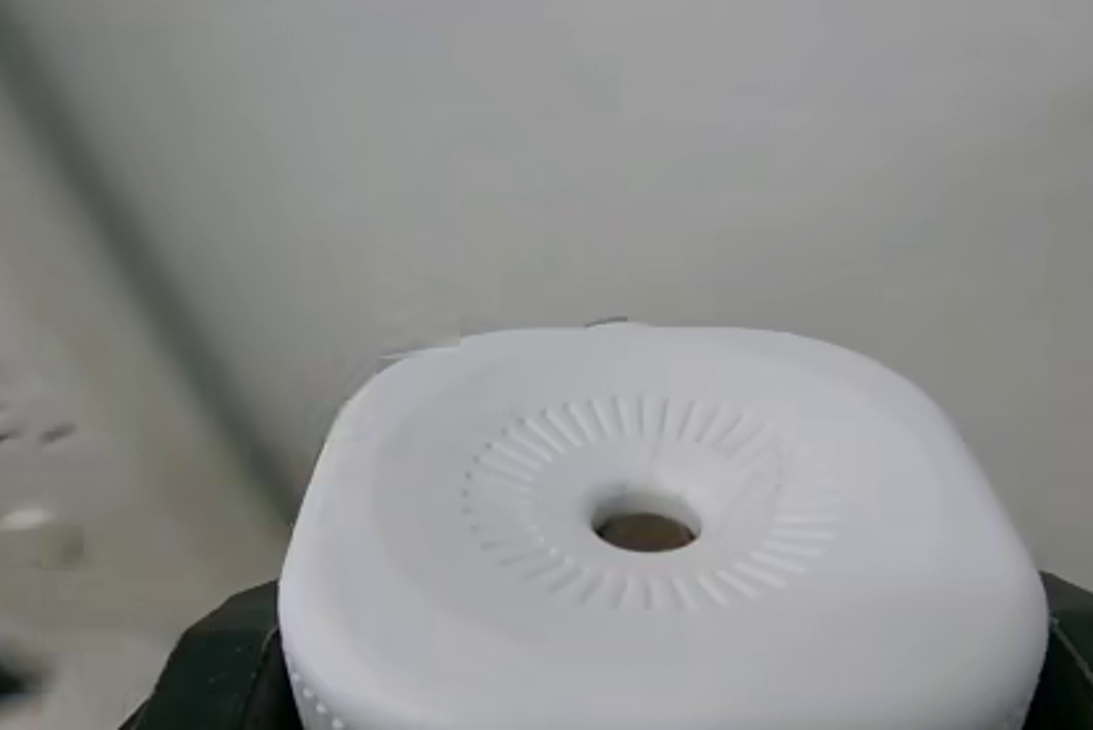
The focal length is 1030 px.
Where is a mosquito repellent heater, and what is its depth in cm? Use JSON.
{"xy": [662, 613], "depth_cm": 6.9}
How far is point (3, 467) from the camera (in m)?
0.230
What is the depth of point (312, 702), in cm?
6.8
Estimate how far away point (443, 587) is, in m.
0.070
